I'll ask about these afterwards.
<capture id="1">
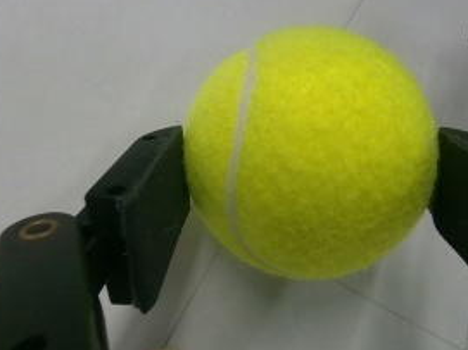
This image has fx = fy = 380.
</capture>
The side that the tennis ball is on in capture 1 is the right.
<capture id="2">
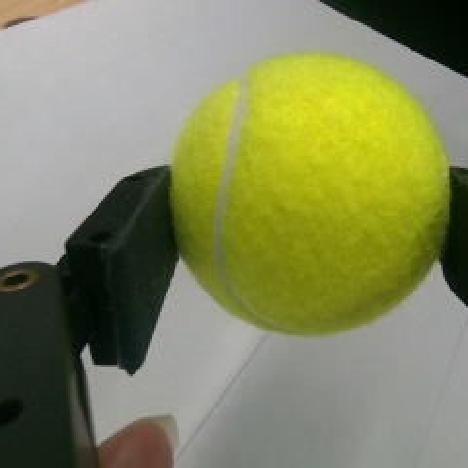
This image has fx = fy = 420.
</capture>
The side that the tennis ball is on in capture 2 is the right.
